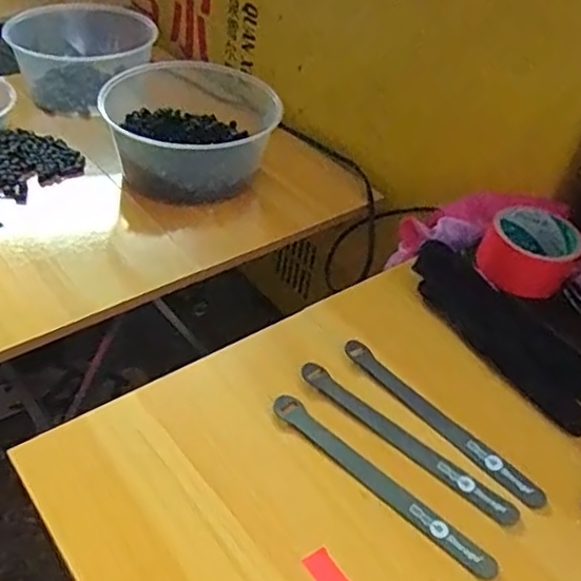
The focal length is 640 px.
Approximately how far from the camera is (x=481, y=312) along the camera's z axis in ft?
2.140

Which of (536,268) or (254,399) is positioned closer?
(254,399)

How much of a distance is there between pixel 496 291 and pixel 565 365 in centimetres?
9.4

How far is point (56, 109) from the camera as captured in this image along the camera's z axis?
984 mm

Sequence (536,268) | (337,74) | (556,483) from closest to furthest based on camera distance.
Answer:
(556,483) → (536,268) → (337,74)

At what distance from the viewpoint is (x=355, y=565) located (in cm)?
44.1

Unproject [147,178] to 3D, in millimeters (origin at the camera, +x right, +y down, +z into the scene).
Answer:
(-185, -142, 806)

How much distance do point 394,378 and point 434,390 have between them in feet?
0.115

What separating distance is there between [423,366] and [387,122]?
1.557ft

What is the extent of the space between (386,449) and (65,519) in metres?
0.257

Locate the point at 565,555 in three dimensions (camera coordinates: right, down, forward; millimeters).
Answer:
(192, 188, 463)

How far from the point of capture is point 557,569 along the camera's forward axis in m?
0.453

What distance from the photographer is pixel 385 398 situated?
0.556 metres

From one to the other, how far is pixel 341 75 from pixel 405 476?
66.4cm

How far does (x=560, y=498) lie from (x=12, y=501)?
88.7cm

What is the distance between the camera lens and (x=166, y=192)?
2.700 ft

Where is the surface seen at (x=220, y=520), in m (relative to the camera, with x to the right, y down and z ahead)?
(-0.054, 0.175, 0.474)

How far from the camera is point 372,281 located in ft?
2.218

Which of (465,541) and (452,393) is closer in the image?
(465,541)

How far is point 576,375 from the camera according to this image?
24.39 inches

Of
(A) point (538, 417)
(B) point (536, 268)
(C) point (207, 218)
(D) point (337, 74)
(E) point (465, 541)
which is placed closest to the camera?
(E) point (465, 541)

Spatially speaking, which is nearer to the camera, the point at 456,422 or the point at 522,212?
the point at 456,422

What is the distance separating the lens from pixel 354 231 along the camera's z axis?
0.952 metres
